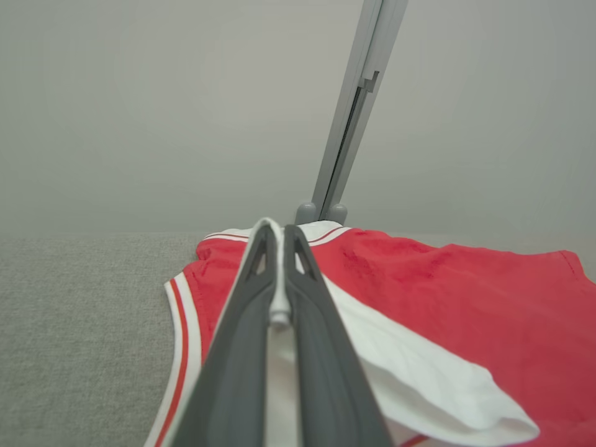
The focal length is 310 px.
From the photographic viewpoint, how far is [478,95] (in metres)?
0.58

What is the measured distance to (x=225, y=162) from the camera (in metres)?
0.54

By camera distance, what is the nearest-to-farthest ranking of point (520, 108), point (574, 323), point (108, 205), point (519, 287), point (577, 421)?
point (577, 421), point (574, 323), point (519, 287), point (108, 205), point (520, 108)

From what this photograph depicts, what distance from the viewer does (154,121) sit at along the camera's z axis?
47.0cm

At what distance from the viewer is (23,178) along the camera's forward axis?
1.541 feet

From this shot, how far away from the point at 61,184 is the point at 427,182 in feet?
2.31

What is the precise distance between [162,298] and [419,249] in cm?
23.4

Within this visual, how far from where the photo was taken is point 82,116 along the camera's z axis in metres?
0.44

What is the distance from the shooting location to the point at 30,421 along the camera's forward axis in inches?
5.35

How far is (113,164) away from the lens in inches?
19.43

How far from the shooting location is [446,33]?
49.6cm

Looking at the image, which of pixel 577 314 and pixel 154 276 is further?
pixel 577 314

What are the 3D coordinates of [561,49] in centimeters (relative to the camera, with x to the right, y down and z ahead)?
(49.7, -32.9, 55.8)

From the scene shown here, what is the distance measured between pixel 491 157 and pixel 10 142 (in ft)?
2.94

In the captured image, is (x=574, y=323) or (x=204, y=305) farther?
(x=574, y=323)

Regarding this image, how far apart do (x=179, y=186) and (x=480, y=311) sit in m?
0.49

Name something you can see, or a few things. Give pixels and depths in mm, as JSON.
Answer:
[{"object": "pale grey wall", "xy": [77, 93], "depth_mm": 422}, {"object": "grey metal post", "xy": [353, 125], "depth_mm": 564}]

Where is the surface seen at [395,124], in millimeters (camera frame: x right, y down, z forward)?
(182, -186, 574)
